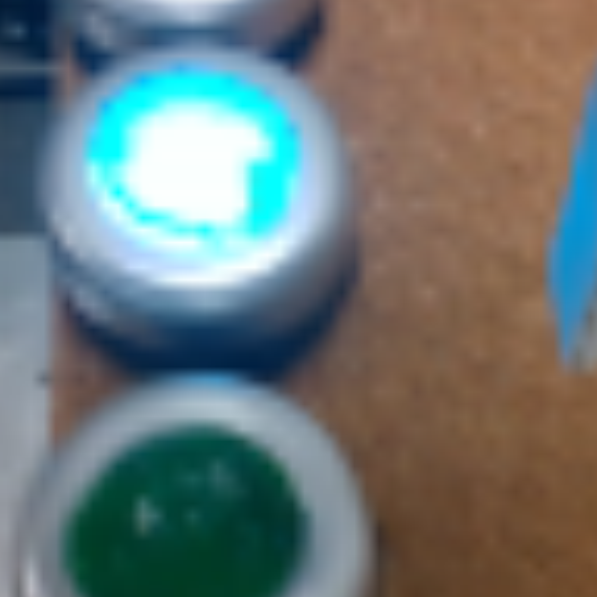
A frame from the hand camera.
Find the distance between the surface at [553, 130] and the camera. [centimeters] 32.8 cm, roughly.
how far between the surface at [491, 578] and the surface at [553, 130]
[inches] 4.6 in or so.
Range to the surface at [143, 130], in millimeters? Close to 280 mm.
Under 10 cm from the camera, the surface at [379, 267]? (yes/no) no
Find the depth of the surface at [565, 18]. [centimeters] 34.4 cm from the camera.
